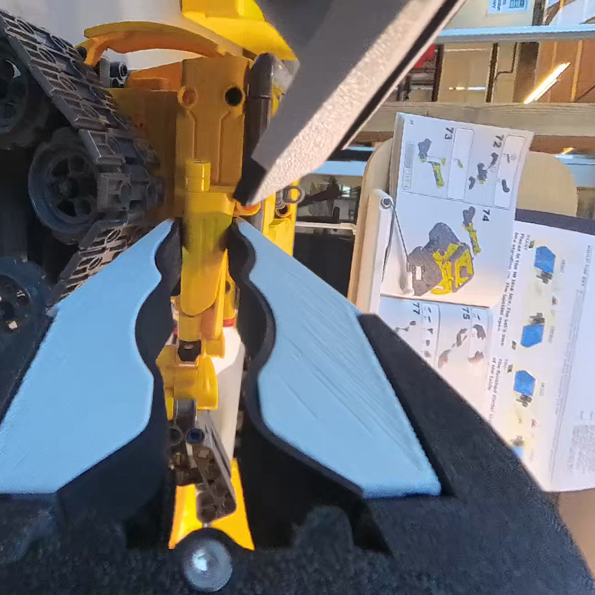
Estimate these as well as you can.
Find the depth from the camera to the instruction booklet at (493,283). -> Approx. 510 millimetres
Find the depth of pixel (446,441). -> Approx. 77 millimetres
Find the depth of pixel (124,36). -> Approx. 149 millimetres
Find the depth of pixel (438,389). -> Approx. 86 millimetres
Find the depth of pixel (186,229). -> Approx. 132 millimetres
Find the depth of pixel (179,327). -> Approx. 140 millimetres
